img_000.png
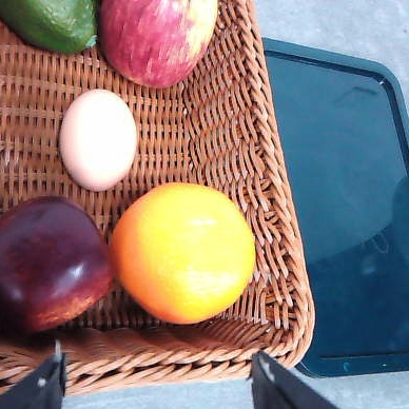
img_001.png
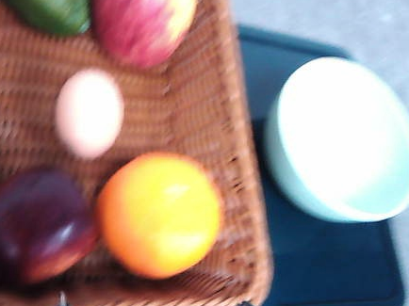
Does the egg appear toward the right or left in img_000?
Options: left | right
left
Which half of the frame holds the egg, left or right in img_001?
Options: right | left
left
